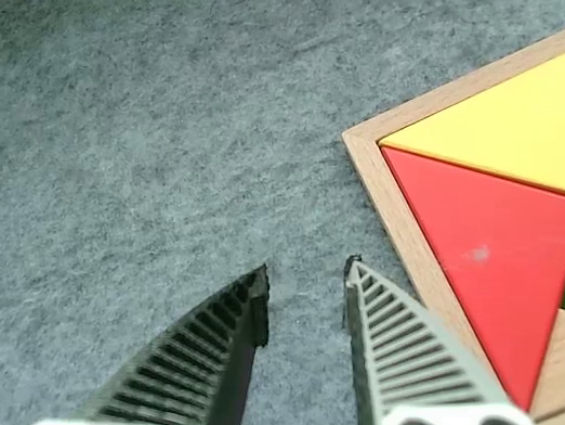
The direct distance between the grey table at pixel column 113, row 112 and point column 143, row 321 works out to 10.2 centimetres.
The depth of point column 56, row 267 is 20.7 centimetres.
Seen from the camera, point column 36, row 317 lies at a depth of 20.1 centimetres.
Of the grey table at pixel column 113, row 112 and point column 498, row 172, the shallower in depth is point column 498, row 172.
Between point column 143, row 321 and point column 48, row 101, the one closer to the camera is point column 143, row 321.
The camera sees point column 71, row 159 at a depth of 22.7 centimetres.
Along the camera's viewing axis, point column 37, row 193 is 22.5 centimetres out.
